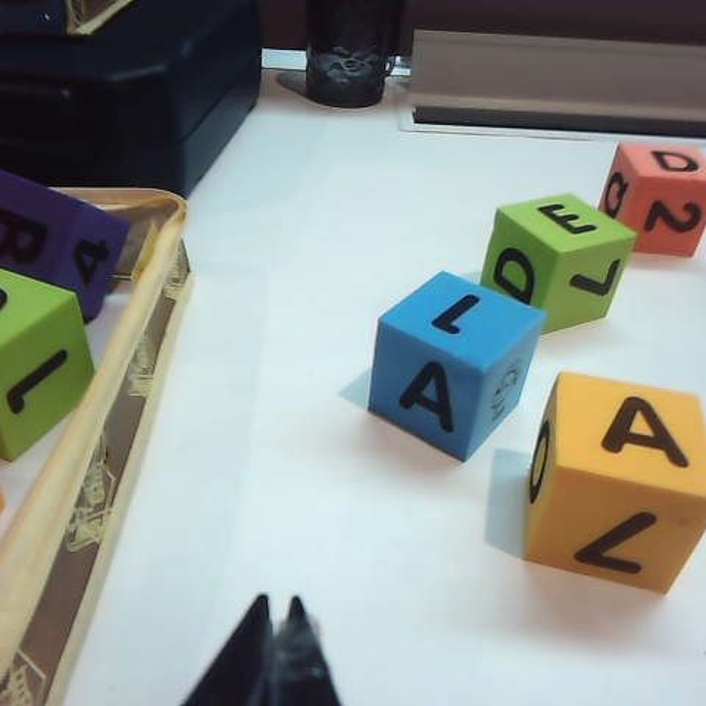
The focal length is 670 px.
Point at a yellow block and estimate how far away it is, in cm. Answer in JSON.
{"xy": [617, 477], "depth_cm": 20.8}
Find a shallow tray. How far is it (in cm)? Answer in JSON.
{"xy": [81, 487], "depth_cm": 20.2}
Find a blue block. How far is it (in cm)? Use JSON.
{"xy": [455, 364], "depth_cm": 25.4}
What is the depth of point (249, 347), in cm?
33.1
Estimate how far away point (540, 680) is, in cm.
20.7
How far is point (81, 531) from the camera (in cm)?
21.9
